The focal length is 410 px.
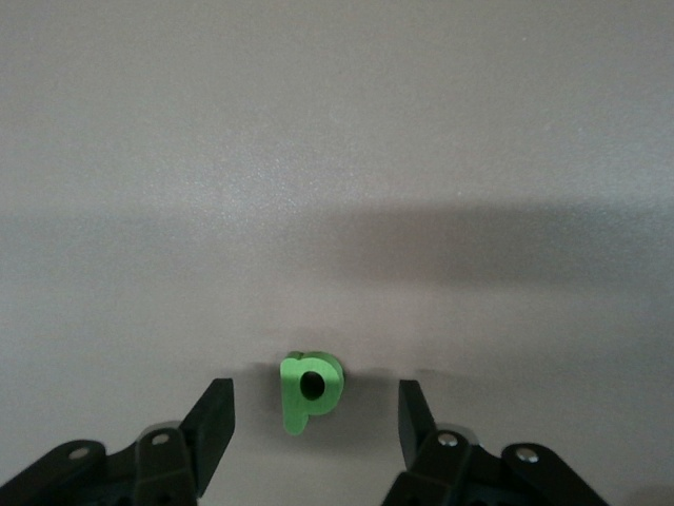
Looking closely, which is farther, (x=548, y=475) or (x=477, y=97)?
(x=477, y=97)

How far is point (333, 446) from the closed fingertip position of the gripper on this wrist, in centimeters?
2.0

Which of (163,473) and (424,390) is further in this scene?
(424,390)

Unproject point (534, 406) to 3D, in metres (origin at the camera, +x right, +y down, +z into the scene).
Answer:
(0.076, 0.058, 0.159)

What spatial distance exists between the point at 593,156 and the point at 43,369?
0.248 metres

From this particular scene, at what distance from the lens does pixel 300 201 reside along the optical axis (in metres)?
0.162

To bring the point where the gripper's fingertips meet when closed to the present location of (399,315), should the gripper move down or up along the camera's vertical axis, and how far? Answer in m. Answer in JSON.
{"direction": "up", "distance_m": 0.039}

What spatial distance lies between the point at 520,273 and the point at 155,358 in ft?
0.513

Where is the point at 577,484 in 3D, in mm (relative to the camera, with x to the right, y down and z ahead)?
(55, 52, 94)

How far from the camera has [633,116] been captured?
143mm

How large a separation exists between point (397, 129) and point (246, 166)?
61 millimetres

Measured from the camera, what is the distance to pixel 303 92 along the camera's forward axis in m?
0.157

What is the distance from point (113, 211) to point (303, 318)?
0.307 ft

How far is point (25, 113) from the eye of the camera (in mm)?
174

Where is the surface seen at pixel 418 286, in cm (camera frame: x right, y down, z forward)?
(3.1, 1.1, 16.0)

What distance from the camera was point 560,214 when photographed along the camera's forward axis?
0.150 meters

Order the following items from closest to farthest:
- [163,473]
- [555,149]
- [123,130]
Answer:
[163,473] → [555,149] → [123,130]

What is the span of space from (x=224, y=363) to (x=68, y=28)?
153 mm

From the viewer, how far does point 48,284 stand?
0.595ft

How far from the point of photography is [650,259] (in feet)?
0.482

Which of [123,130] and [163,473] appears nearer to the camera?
[163,473]

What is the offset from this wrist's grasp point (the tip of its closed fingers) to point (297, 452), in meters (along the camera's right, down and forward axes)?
(-0.008, 0.022, 0.010)

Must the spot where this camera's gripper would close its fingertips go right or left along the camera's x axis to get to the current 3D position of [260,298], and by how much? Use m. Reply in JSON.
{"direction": "left", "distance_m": 0.023}

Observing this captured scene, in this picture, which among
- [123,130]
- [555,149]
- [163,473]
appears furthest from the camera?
[123,130]

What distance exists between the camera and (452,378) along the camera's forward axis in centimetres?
16.2

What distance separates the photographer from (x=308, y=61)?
156 millimetres

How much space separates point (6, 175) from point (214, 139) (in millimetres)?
98
